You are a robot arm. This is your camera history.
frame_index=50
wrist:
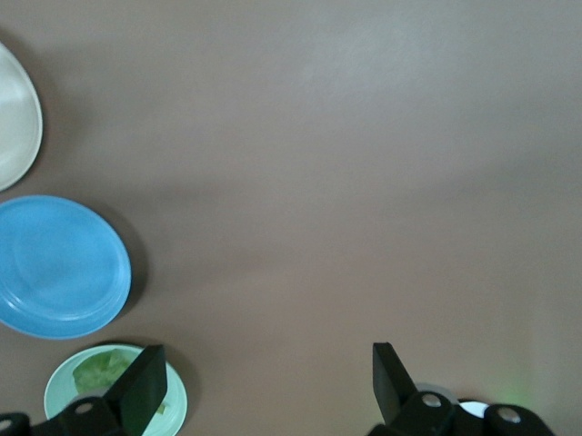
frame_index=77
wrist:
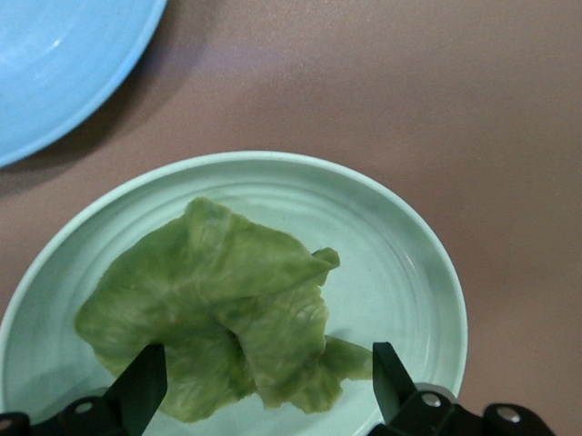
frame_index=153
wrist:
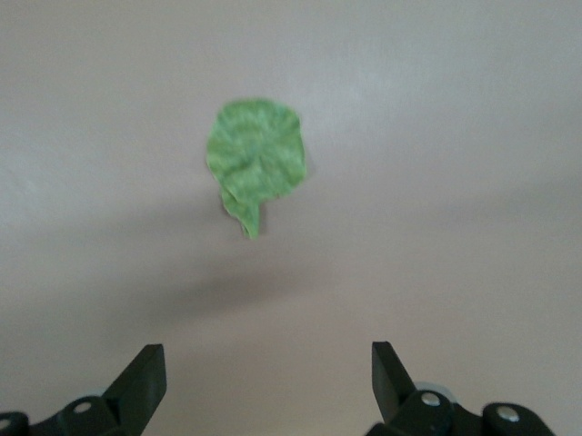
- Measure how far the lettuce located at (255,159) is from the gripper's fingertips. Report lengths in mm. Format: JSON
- {"value_mm": 249}
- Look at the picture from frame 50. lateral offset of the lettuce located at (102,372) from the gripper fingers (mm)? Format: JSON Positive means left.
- {"left_mm": 256}
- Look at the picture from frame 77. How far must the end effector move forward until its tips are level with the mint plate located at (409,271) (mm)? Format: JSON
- {"value_mm": 7}
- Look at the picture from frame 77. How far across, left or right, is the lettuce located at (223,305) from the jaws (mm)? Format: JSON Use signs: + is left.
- {"left_mm": 17}
